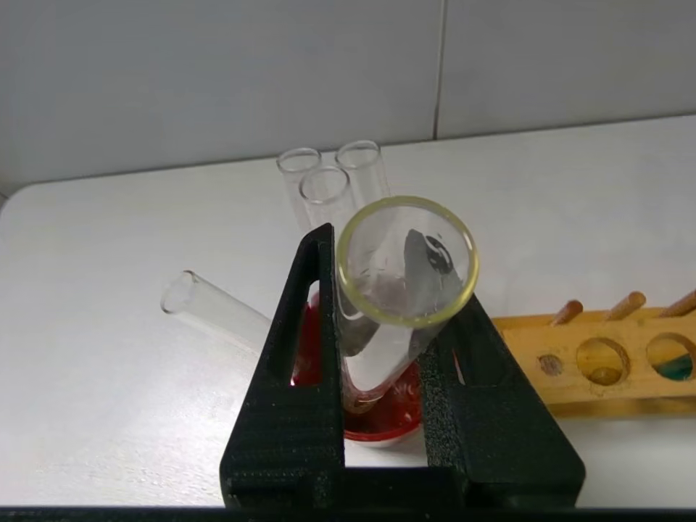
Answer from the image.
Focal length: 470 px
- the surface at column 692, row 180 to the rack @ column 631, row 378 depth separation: 13.4 cm.
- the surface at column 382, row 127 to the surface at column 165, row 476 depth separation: 7.5 cm.
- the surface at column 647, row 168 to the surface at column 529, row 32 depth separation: 5.7 cm.
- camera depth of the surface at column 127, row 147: 38.5 cm.
